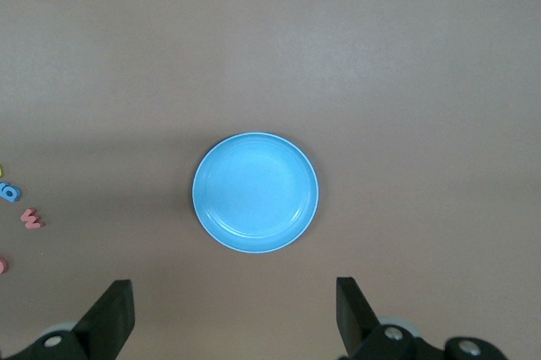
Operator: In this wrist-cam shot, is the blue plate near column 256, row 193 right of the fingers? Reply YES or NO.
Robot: YES.
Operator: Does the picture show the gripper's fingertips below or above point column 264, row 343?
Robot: Above.
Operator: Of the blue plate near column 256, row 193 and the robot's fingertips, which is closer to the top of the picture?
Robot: The blue plate near column 256, row 193.
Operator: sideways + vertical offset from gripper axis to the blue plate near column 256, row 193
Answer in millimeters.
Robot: 12 right; 43 down
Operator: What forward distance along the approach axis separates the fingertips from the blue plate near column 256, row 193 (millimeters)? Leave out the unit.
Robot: 393
